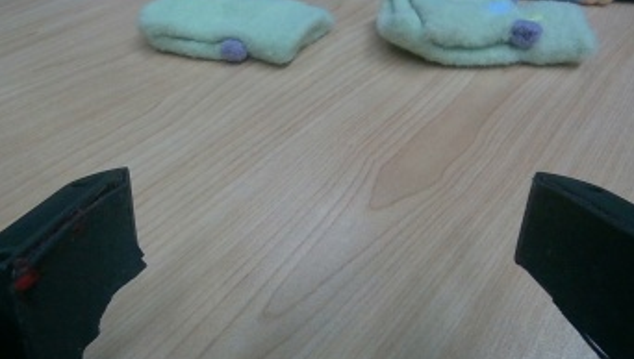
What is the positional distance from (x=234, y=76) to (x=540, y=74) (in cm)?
17.1

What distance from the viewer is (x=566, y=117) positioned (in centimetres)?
20.2

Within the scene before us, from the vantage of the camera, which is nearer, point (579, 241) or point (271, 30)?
point (579, 241)

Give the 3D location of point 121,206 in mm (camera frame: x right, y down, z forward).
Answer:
(-40, 5, 80)

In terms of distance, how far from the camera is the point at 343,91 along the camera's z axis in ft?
0.72

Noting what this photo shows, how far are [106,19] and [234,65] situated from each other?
13.2 centimetres

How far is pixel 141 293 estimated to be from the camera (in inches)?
5.30

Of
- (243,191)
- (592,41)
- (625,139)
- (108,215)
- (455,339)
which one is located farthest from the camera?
(592,41)

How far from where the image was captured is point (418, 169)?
0.581ft

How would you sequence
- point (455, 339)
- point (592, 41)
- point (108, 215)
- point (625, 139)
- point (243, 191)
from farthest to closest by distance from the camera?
point (592, 41)
point (625, 139)
point (243, 191)
point (455, 339)
point (108, 215)

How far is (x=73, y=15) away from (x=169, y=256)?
258mm

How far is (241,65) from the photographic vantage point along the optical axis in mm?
239

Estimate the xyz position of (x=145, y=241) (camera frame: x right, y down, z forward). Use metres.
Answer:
(-0.066, 0.024, 0.150)

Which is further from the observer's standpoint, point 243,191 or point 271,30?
point 271,30

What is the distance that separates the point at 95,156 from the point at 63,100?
0.199 ft

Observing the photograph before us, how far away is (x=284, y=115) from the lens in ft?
0.67

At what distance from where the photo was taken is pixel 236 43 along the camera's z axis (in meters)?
0.23

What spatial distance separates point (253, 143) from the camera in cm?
18.9

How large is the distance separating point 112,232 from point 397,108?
161mm

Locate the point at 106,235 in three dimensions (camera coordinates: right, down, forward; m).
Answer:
(-0.041, 0.011, 0.075)

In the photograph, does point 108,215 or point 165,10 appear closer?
point 108,215

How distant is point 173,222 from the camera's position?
0.16 meters

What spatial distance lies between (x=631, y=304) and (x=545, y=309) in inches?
2.79
